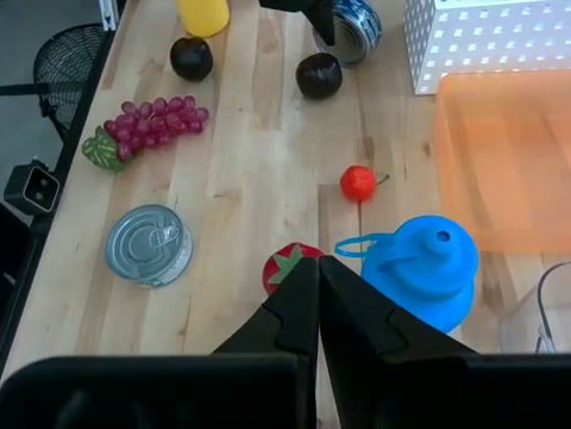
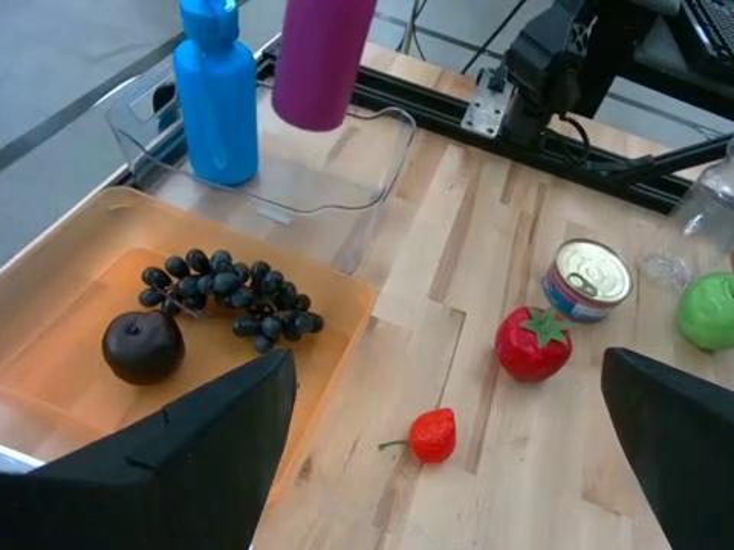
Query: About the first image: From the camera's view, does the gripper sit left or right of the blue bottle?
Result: left
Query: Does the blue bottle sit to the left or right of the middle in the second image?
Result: left
